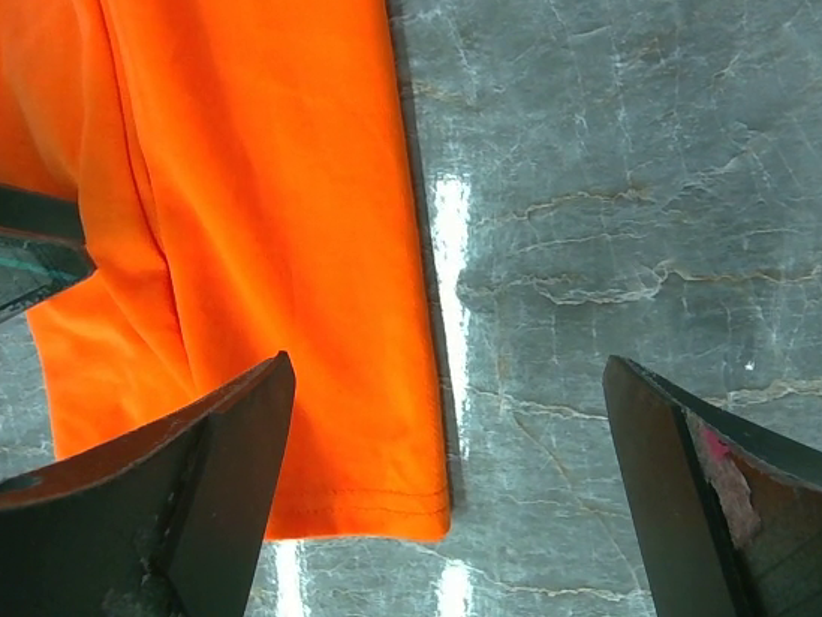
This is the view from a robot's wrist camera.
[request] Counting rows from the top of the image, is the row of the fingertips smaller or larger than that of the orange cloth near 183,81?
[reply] larger
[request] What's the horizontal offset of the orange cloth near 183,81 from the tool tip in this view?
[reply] 3.8 inches left
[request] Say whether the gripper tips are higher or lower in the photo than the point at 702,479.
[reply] higher
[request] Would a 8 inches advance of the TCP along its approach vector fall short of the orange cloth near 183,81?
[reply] no
